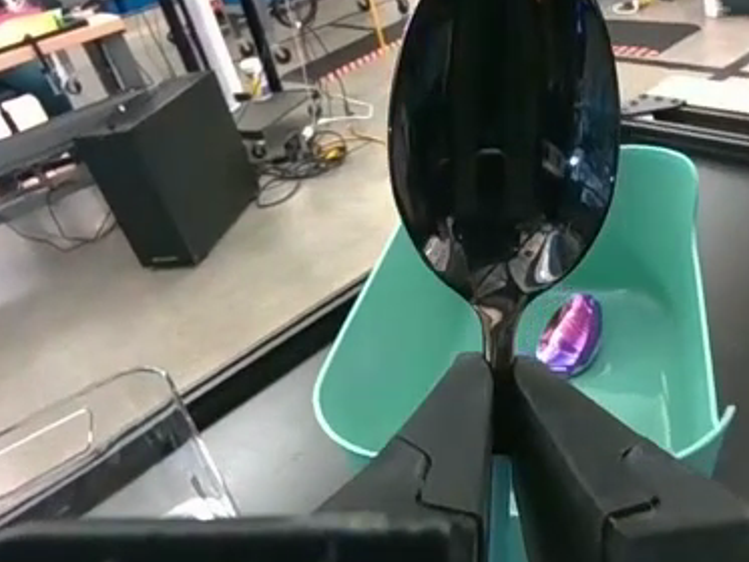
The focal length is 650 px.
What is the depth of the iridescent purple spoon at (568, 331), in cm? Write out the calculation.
Real size ≈ 3.8 cm
Endpoints: (548, 321), (598, 346)
Size in pixels = √((598 - 548)² + (346 - 321)²) = 56 px
Depth = focal length × real size / size in pixels = 650 × 3.8 / 56 = 44.1 cm
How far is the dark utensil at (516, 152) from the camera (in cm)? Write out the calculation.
Real size ≈ 3.3 cm
Endpoints: (390, 152), (617, 152)
Size in pixels = 617 - 390 = 227 px
Depth = focal length × real size / size in pixels = 650 × 3.3 / 227 = 9.4 cm
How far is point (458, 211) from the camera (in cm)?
9.7
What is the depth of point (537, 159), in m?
0.10
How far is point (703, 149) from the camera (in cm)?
66.0
